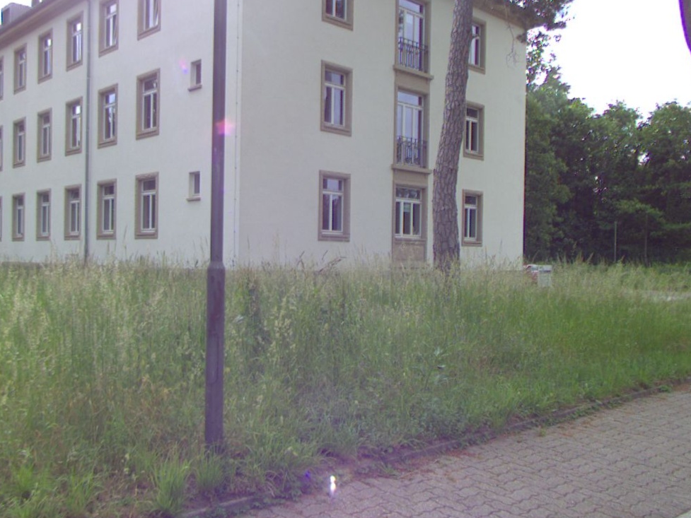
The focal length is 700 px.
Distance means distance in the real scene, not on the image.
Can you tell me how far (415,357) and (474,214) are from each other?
24533mm

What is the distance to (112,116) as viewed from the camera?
1038 inches

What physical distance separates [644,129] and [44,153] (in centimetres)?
5739

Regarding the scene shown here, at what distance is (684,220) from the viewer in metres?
75.9

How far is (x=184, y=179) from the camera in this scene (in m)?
22.7

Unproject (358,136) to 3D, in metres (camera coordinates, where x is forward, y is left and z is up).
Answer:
(24.66, -0.40, 4.09)

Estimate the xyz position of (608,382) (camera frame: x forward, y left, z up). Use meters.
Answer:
(7.68, -2.65, -1.22)

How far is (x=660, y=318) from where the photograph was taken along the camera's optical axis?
10.3 meters

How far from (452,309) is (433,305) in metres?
0.76

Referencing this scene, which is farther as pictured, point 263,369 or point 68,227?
point 68,227

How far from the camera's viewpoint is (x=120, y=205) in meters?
25.5

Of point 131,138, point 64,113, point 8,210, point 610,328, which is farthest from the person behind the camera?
point 8,210

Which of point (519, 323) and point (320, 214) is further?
point (320, 214)

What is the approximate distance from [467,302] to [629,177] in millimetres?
69152

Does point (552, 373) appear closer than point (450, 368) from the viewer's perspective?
No

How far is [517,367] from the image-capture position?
7.34 meters

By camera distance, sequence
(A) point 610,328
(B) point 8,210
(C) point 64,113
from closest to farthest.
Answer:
(A) point 610,328, (C) point 64,113, (B) point 8,210

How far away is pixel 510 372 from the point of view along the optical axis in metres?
7.09

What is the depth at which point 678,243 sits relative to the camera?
70.7 metres

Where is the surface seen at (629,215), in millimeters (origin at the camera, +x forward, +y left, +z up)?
(76080, -28252, 4288)

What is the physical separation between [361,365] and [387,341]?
110 centimetres

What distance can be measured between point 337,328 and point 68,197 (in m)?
25.8

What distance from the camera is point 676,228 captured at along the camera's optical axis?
70.5 metres
